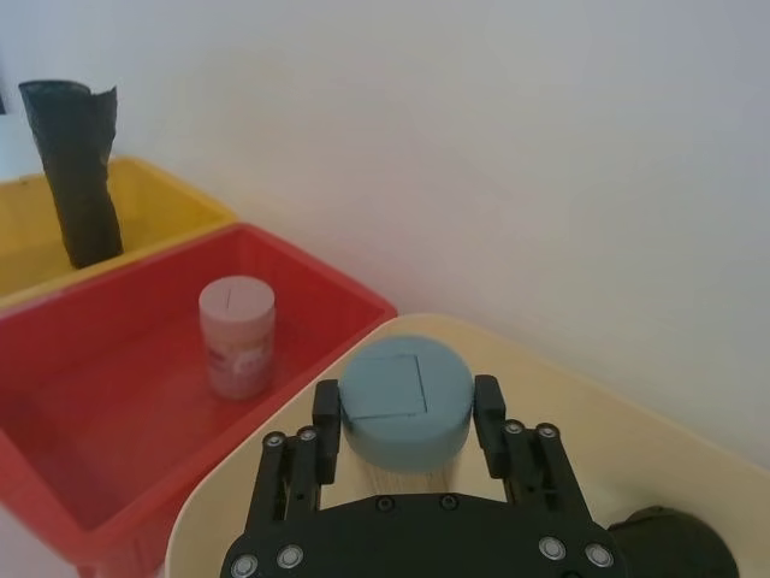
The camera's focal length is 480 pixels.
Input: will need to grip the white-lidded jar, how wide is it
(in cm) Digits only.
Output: 4.4
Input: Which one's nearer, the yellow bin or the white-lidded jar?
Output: white-lidded jar
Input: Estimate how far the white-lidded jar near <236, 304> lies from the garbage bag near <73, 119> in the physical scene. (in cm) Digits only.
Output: 20.1
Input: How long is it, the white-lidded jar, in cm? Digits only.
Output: 8.9
